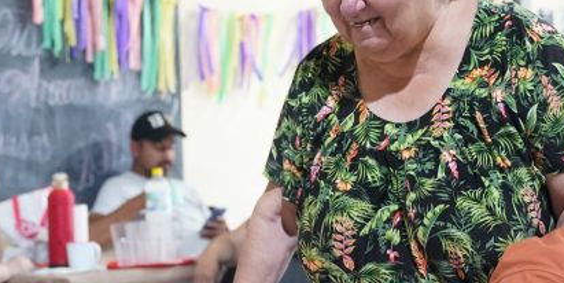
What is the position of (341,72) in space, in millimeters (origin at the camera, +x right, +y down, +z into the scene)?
(102, -121, 2020)

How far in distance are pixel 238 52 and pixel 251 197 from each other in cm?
72

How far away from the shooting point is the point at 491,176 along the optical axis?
1804 mm

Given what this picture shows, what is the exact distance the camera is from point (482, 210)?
5.85 feet

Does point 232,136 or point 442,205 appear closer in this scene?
point 442,205

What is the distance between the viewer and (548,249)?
164cm

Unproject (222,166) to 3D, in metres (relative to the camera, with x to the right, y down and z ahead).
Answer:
(-0.28, 0.12, 5.50)

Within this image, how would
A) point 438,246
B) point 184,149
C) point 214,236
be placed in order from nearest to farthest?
point 438,246 < point 214,236 < point 184,149

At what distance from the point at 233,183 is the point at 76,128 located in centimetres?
97

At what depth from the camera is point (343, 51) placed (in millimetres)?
2061

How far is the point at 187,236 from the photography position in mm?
4450

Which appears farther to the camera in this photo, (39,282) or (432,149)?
(39,282)

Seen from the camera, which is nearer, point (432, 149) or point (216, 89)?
point (432, 149)

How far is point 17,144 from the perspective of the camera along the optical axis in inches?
183

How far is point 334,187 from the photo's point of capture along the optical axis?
1.88 metres

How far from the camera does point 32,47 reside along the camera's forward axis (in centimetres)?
471

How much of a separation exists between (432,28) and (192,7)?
3.50m

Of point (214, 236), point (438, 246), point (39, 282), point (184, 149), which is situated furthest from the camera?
point (184, 149)

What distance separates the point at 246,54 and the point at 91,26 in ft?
3.04

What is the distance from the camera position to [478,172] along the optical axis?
1.80 metres

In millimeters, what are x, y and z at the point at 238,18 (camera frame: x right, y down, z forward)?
(-210, -588, 5497)

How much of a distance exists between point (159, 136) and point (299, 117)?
9.51 ft

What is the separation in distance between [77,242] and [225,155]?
169 cm
